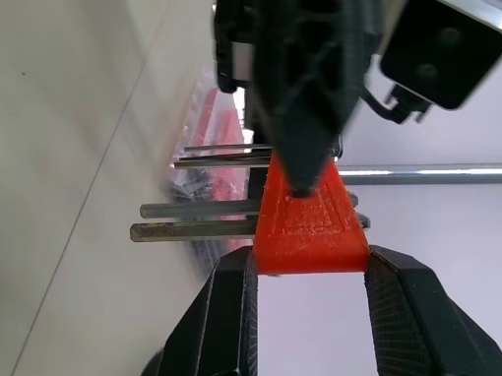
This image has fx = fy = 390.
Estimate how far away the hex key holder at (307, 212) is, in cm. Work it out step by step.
Real size ≈ 2.4 cm
Edges: (260, 214), (355, 211)
Size in pixels = sqrt((355 - 260)^2 + (214 - 211)^2) = 95 px
Depth = focal length * real size / size in pixels = 390 * 2.4 / 95 = 9.9 cm
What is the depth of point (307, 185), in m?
0.10
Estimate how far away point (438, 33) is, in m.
0.14
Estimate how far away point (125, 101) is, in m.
0.35
